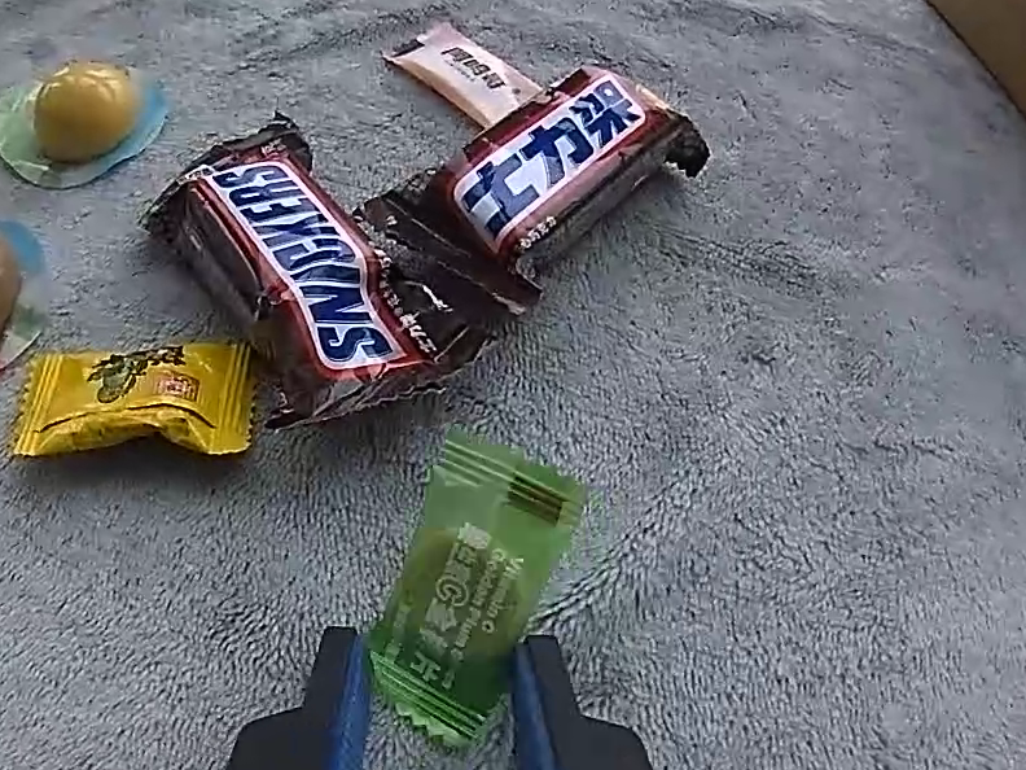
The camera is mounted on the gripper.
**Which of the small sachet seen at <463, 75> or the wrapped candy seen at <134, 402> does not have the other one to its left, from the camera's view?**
The wrapped candy.

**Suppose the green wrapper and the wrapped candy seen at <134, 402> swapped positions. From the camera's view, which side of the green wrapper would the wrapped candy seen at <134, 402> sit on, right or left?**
Right.

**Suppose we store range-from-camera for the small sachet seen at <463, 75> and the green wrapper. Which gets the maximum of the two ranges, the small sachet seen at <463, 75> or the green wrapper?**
The small sachet.

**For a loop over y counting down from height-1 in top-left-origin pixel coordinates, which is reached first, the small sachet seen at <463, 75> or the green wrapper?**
The green wrapper.

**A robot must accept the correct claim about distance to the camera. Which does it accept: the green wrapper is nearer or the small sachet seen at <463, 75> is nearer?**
The green wrapper is nearer.

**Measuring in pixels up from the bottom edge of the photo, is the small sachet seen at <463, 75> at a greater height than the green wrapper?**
Yes.

